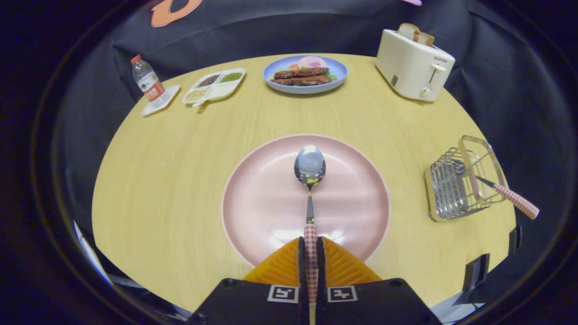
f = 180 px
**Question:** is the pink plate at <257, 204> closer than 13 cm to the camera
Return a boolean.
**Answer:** False

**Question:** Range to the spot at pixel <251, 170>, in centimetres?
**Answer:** Roughly 23.6 cm

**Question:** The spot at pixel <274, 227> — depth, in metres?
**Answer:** Roughly 0.197 m

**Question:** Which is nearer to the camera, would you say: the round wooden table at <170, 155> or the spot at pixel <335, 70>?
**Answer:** The round wooden table at <170, 155>

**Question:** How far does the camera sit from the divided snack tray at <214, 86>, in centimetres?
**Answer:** Roughly 39.2 cm

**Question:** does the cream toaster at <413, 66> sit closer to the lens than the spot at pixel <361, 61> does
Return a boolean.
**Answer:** True

